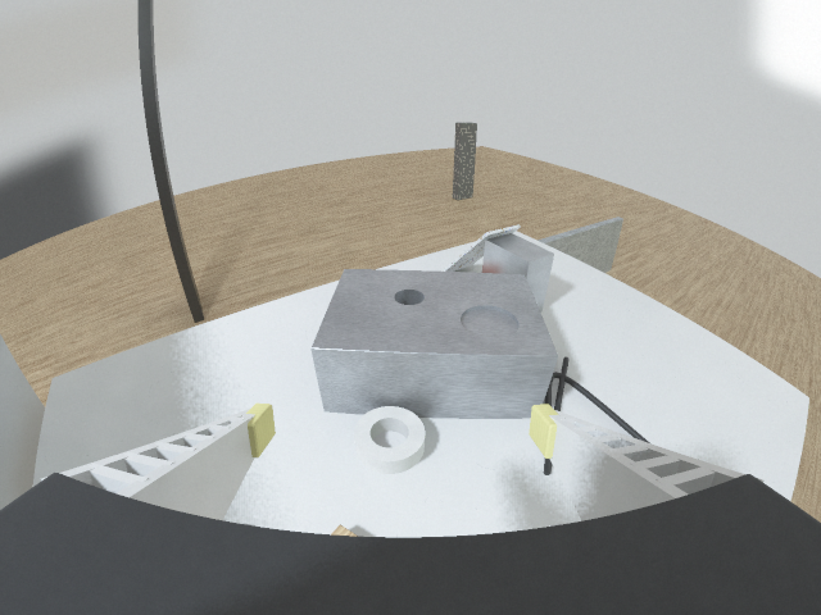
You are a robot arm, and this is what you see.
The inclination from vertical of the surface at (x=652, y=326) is 90 deg.
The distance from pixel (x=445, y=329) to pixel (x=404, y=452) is 10.9 cm.
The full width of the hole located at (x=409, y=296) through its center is 3.0 cm.
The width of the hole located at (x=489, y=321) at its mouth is 5.3 cm.
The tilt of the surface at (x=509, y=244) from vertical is 88 deg.
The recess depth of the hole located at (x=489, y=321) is 0.4 cm.
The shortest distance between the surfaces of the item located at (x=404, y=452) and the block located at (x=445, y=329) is 0.4 cm.
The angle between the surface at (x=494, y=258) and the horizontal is 90 deg.
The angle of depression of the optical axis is 33 deg.
